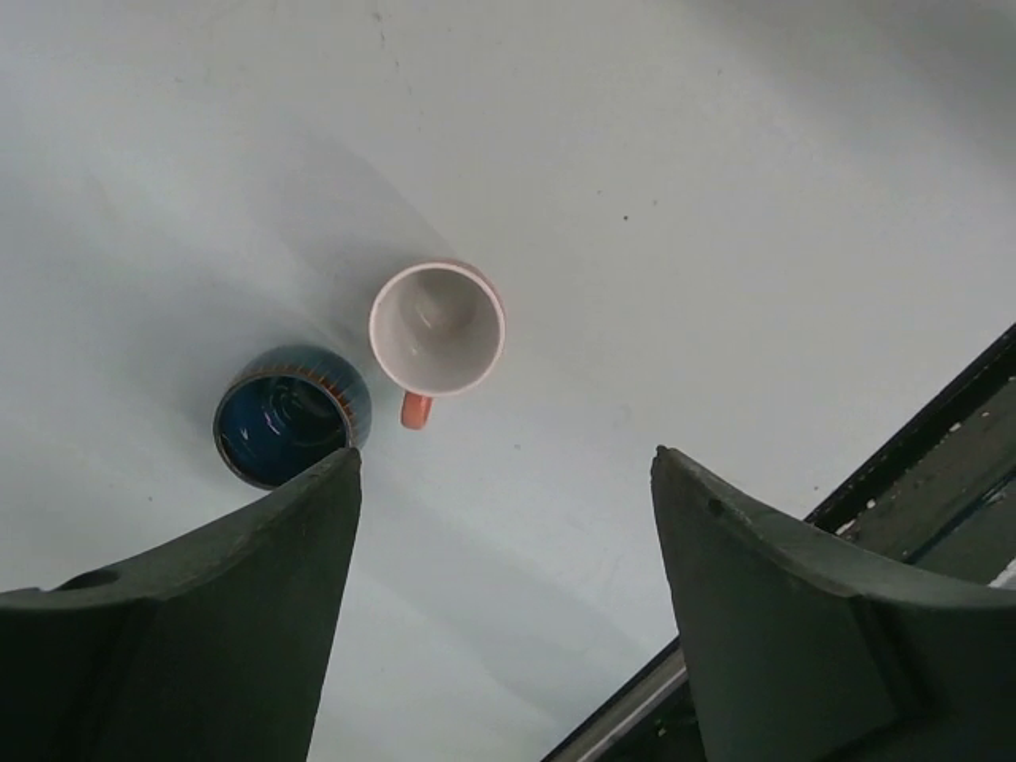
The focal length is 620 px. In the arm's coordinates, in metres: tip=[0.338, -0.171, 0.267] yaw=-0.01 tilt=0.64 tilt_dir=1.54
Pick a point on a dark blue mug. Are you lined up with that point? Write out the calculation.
Dark blue mug: at (294, 405)
Going straight down, the gripper lands at: (504, 340)
Offset right in the image ≈ -0.136 m
Offset up in the image ≈ -0.055 m
Image right, in the arm's axes = (cos(yaw), sin(yaw)) = (cos(-0.01), sin(-0.01)) = (1.000, -0.010)
Image up, in the arm's axes = (-sin(yaw), cos(yaw)) = (0.010, 1.000)
Move = offset right * image right + offset up * image up = -0.136 * (1.000, -0.010) + (-0.055) * (0.010, 1.000) = (-0.137, -0.054) m
Target = tip + move = (0.338, -0.171) + (-0.137, -0.054) = (0.201, -0.225) m
Length of the move = sqrt((-0.137)^2 + (-0.054)^2) = 0.147 m
Lined up (within 0.02 m)? 0.147 >= 0.02, so no
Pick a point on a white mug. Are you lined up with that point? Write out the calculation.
White mug: at (438, 313)
Going straight down, the gripper lands at: (504, 340)
Offset right in the image ≈ -0.041 m
Offset up in the image ≈ 0.004 m
Image right, in the arm's axes = (cos(yaw), sin(yaw)) = (cos(-0.01), sin(-0.01)) = (1.000, -0.010)
Image up, in the arm's axes = (-sin(yaw), cos(yaw)) = (0.010, 1.000)
Move = offset right * image right + offset up * image up = -0.041 * (1.000, -0.010) + 0.004 * (0.010, 1.000) = (-0.041, 0.004) m
Target = tip + move = (0.338, -0.171) + (-0.041, 0.004) = (0.297, -0.167) m
Length of the move = sqrt((-0.041)^2 + 0.004^2) = 0.041 m
Lined up (within 0.02 m)? 0.041 >= 0.02, so no
